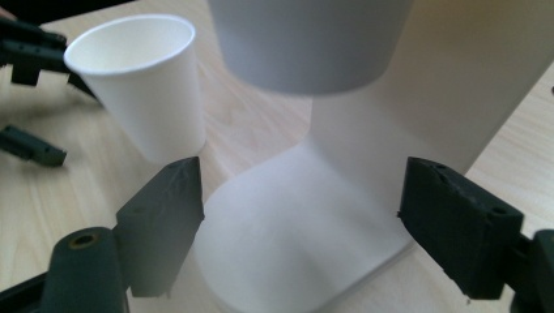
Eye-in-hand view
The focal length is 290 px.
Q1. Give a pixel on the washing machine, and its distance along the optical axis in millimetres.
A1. I can't answer that: there isn't a washing machine in the photo.

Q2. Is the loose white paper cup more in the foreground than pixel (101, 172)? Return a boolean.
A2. True

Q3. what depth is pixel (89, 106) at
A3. 281 mm.

